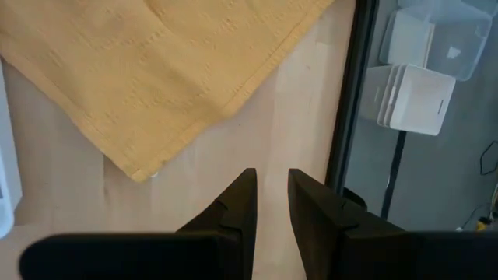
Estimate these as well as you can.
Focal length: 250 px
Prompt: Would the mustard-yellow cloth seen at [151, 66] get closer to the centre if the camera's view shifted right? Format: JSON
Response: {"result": "no"}

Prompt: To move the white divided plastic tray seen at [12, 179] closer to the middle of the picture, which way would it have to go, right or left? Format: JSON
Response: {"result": "right"}

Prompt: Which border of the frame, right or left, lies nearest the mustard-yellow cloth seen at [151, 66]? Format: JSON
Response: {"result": "left"}

